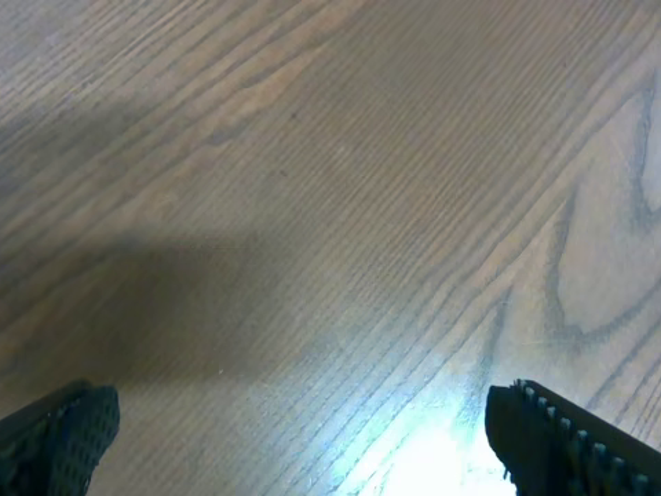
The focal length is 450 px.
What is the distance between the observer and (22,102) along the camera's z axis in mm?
255

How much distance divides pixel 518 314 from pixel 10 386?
0.274m

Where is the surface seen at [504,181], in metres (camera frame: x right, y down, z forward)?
(0.106, -0.041, 0.279)

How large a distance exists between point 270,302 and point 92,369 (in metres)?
0.098

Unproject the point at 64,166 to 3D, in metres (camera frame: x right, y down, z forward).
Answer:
(-0.154, -0.047, 0.248)

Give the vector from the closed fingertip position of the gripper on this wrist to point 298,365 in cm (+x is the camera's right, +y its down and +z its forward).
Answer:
(-1.1, 2.8, 14.2)

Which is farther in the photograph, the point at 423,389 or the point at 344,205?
the point at 344,205

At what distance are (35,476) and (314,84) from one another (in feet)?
0.840

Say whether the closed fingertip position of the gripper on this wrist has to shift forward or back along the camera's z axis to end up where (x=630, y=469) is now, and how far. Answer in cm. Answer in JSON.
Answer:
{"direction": "back", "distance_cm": 3.0}

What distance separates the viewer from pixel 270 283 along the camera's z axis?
24.6 centimetres

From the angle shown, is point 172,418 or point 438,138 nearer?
point 172,418

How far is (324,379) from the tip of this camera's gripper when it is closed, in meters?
0.146

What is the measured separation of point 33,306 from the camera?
0.227 meters

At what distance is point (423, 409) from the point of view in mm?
239

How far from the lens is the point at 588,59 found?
1.022 ft

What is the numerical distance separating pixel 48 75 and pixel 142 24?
66 millimetres

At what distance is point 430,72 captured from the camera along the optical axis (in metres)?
0.293

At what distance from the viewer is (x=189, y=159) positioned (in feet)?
0.848

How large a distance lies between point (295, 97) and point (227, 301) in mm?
132

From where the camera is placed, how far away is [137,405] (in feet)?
0.729

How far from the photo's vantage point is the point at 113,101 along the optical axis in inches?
10.32

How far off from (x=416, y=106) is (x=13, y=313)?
0.261 meters

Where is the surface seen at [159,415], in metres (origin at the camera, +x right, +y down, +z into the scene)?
(-0.087, 0.085, 0.222)

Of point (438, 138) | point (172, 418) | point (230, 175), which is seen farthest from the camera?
point (438, 138)

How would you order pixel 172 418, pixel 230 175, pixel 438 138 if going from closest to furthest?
1. pixel 172 418
2. pixel 230 175
3. pixel 438 138

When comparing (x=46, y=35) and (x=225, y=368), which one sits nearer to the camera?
(x=225, y=368)

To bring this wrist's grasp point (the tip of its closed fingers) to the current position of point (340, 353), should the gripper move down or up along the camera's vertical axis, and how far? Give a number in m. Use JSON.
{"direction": "down", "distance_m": 0.023}
